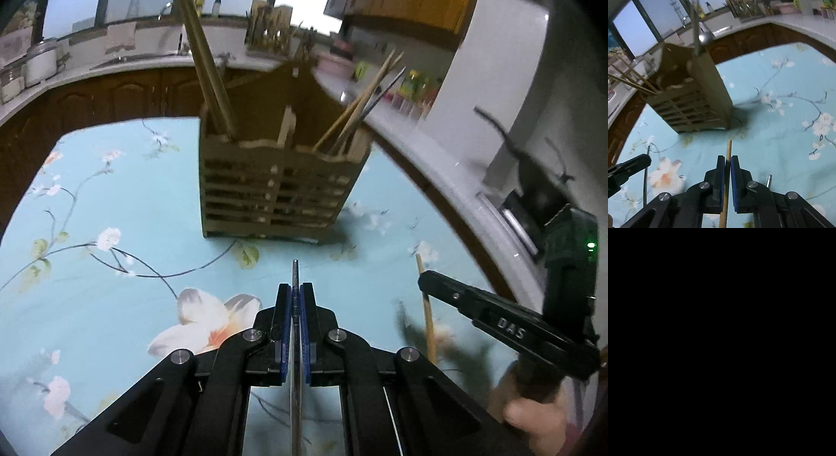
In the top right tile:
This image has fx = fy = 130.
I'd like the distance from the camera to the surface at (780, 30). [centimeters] Around 73.8 centimeters
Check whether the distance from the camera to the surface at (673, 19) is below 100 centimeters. Nope
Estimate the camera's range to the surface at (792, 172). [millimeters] Around 139 millimeters
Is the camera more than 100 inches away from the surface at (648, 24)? Nope
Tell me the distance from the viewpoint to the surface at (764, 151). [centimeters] Around 18.1 centimeters
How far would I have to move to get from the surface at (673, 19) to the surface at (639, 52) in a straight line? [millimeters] Around 861 millimeters
